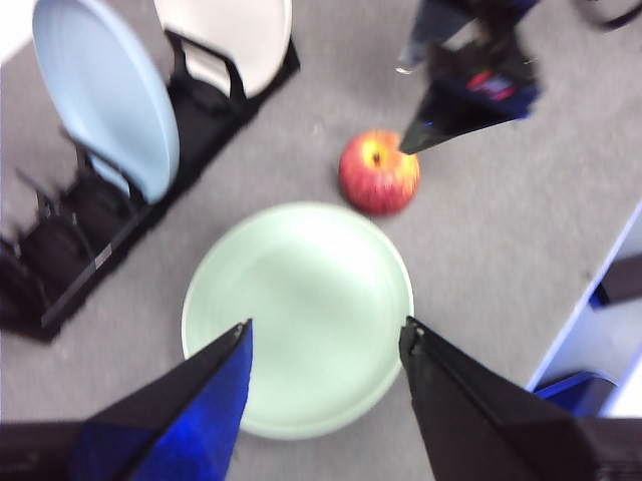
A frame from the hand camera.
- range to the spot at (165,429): 7.7 cm.
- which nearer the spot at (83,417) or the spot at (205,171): The spot at (83,417).
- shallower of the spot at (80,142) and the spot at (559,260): The spot at (559,260).
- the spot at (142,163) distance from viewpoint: 46.6 cm.
